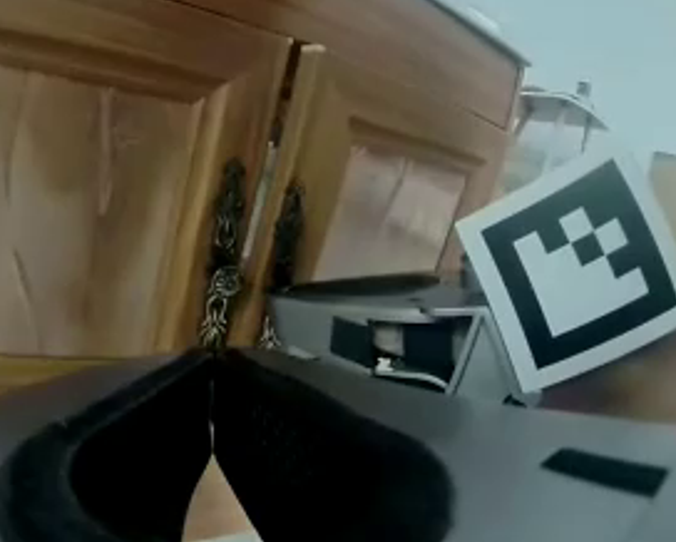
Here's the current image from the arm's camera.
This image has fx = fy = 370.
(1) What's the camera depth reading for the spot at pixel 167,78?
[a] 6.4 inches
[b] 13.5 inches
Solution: a
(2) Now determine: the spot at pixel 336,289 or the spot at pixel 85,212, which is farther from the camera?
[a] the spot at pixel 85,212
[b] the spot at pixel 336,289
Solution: b
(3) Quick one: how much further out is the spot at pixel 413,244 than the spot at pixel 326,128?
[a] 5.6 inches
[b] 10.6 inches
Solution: a
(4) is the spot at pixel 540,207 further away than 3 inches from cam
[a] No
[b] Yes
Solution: b
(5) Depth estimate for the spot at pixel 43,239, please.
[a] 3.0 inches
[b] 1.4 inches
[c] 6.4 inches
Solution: c
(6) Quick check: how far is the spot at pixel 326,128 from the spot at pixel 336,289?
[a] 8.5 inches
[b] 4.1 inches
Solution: b
